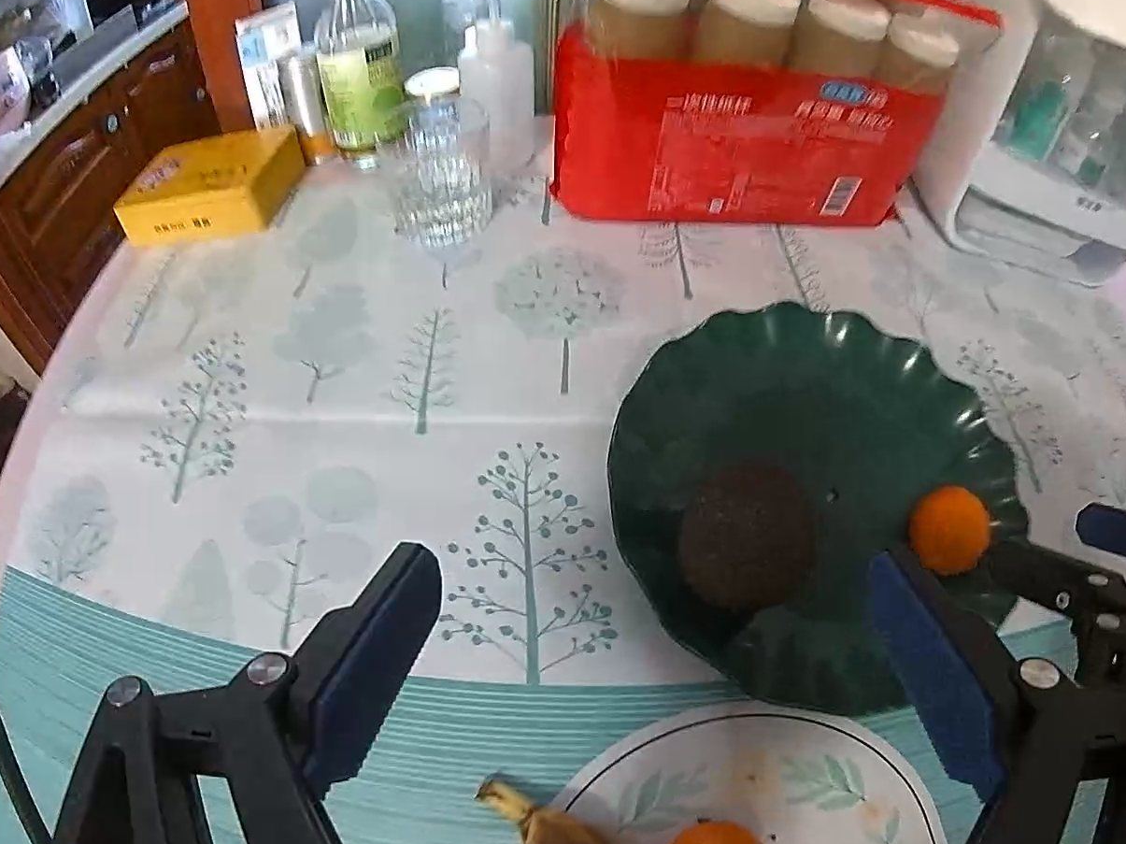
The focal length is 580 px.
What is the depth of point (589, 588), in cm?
26.5
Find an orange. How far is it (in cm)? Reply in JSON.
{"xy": [951, 527], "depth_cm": 26.0}
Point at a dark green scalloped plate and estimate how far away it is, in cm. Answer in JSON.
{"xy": [799, 378], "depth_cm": 33.6}
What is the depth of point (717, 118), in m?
0.34
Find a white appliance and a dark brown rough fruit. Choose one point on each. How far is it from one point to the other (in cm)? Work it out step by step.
White appliance: pixel (1070, 107), depth ≈ 33.5 cm
Dark brown rough fruit: pixel (746, 535), depth ≈ 22.9 cm
Difference across the image ≈ 42.9 cm
Depth difference = 33.5 - 22.9 = 10.6 cm
Total distance = sqrt(difference across the image^2 + depth difference^2) = sqrt(42.9^2 + 10.6^2) = 44.2 cm
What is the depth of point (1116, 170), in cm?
35.4
